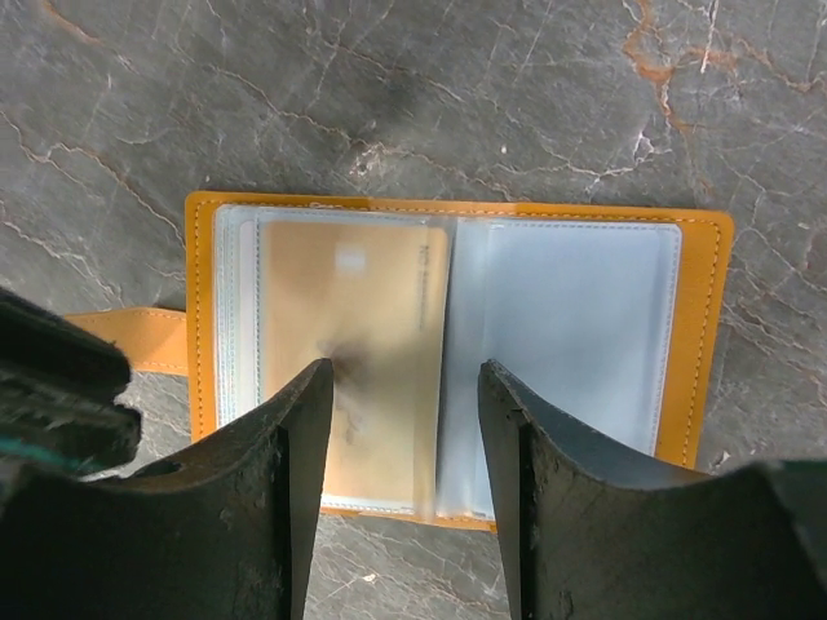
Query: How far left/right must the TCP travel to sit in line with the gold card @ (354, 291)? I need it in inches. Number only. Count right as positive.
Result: -0.6
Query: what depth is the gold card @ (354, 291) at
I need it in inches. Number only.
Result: 6.1
